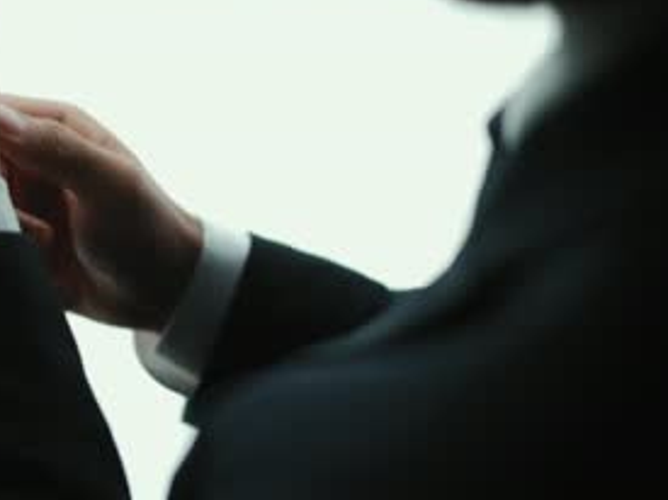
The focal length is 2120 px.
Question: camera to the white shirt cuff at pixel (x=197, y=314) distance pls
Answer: 118.3 centimetres.

